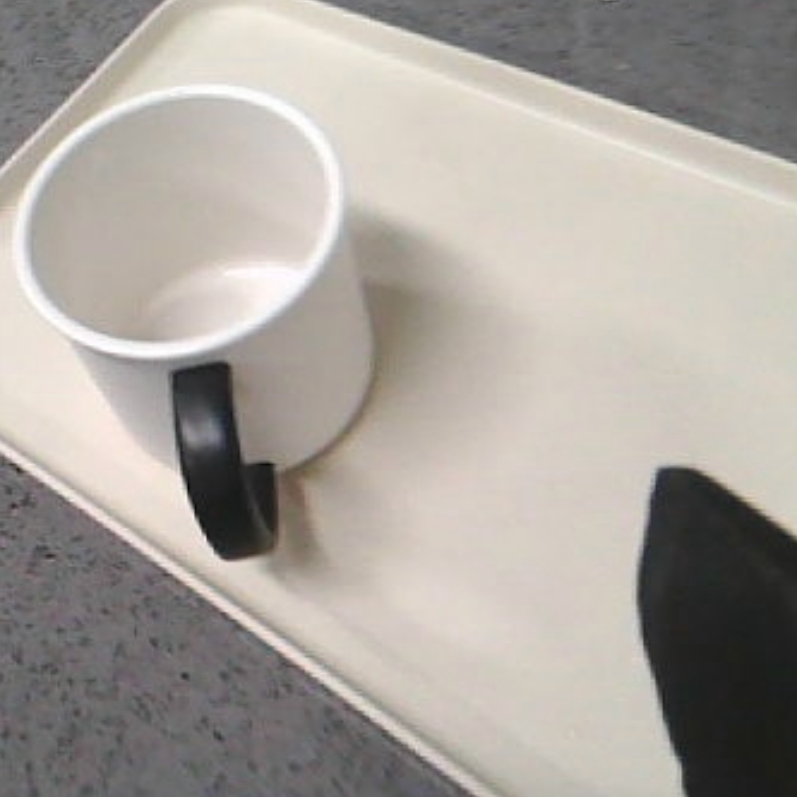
- In the direction the gripper is pointing, how far off is the mug? Answer in inches.
- About 11.0 in
- Could you estimate how far the handle is from the camera? Answer in inches.
- About 11.7 in
- Relative to the gripper, is the handle on the left?
- Yes
- Could you work out how far sideways the hand has to go to line up with the mug? Answer in inches.
- Left: 1.2 in
